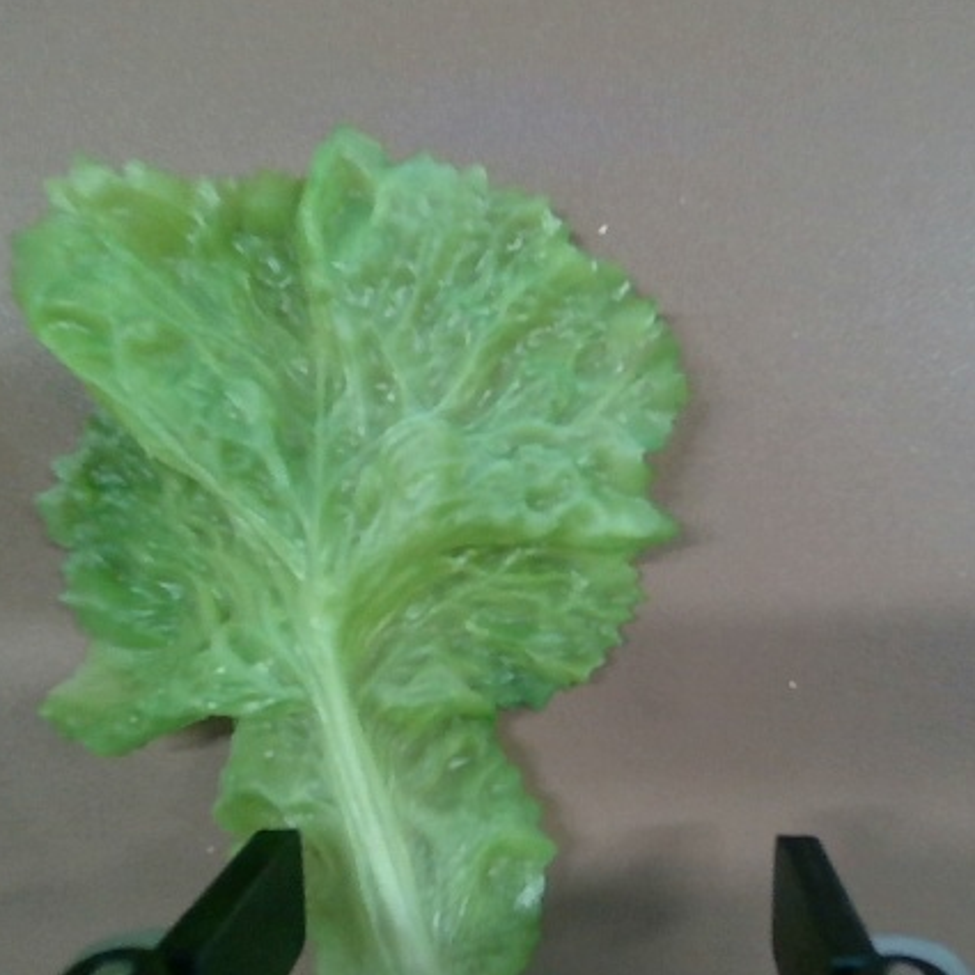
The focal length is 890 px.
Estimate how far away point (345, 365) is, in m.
0.152
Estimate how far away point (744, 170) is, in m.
0.168
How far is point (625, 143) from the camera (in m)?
0.167
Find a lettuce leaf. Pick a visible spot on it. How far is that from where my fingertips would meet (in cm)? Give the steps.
Where the fingertips would meet: at (546, 864), depth ≈ 16.4 cm
Lettuce leaf: at (345, 560), depth ≈ 14.7 cm
Forward = object depth − fingertip depth = 14.7 − 16.4 = -1.7 cm
Right of the fingertips ≈ -3.2 cm
Down from the fingertips ≈ -5.6 cm
Straight-line distance = √(forward² + right² + down²) = √((-1.7)² + (-3.2)² + (-5.6)²) = 6.7 cm
